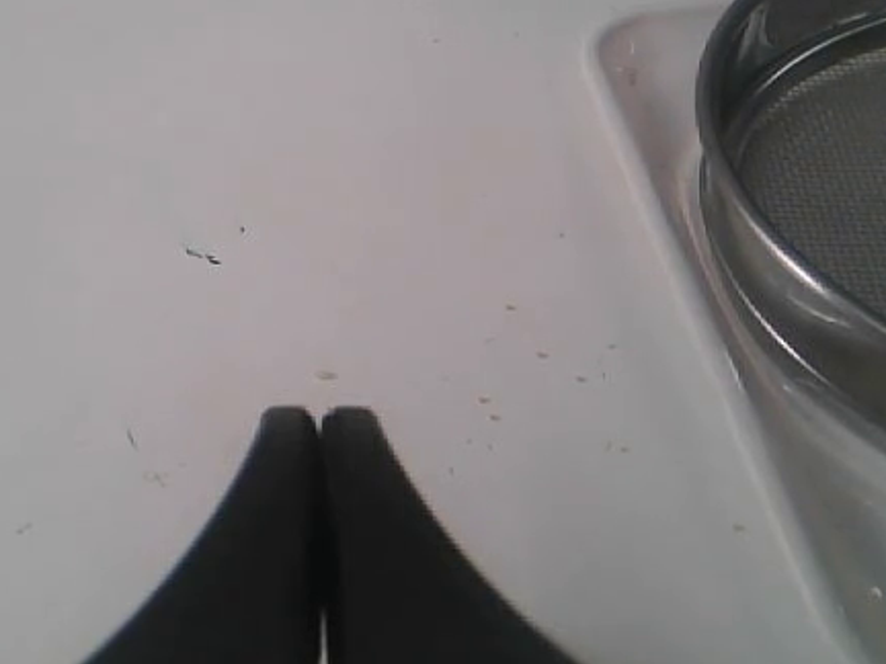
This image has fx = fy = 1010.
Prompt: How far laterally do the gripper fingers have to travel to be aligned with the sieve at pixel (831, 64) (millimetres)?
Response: right: 172

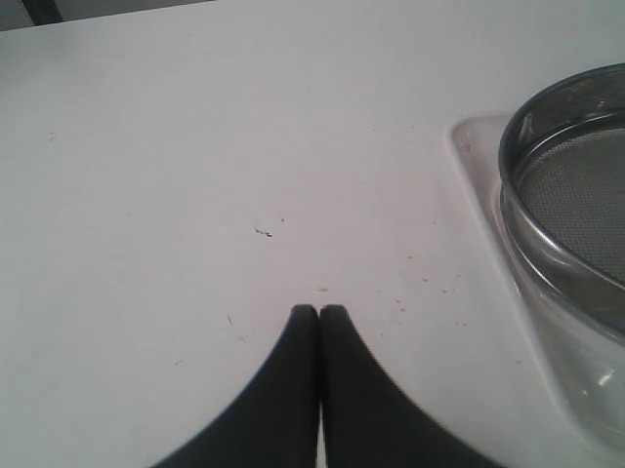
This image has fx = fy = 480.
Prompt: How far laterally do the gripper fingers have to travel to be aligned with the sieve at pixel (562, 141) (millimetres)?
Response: right: 172

